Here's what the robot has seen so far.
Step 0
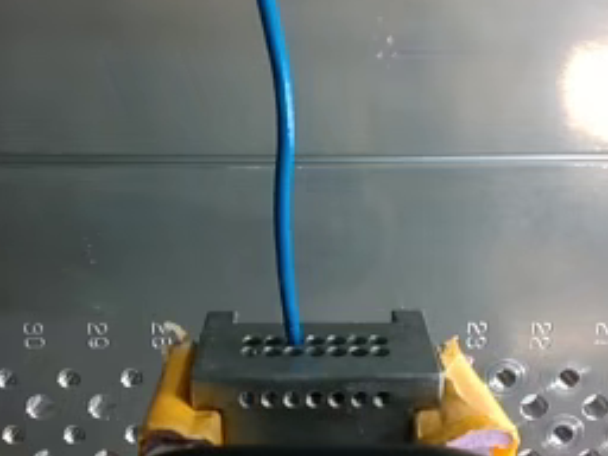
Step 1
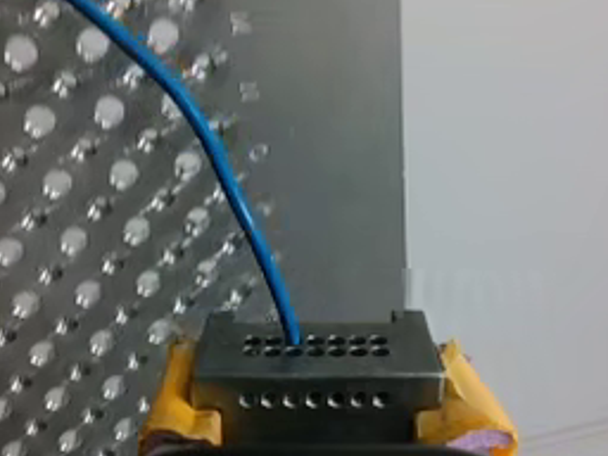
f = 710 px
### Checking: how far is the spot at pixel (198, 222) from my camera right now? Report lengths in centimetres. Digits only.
23.7

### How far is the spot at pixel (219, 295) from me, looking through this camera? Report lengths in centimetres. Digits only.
25.0

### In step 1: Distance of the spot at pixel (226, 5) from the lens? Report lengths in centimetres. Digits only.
21.2

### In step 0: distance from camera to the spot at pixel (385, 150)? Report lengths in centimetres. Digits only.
21.1

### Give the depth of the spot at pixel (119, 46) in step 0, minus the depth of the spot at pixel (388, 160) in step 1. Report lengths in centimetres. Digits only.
-3.9

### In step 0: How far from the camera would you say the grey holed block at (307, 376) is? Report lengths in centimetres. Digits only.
11.9

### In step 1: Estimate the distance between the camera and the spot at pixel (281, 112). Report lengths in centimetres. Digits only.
22.8

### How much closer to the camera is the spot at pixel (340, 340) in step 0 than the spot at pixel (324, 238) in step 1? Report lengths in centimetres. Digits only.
12.1

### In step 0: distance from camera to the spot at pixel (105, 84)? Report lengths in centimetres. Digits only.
20.7

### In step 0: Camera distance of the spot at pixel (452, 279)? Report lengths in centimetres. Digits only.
22.0

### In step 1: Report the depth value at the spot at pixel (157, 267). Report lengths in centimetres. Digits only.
24.1

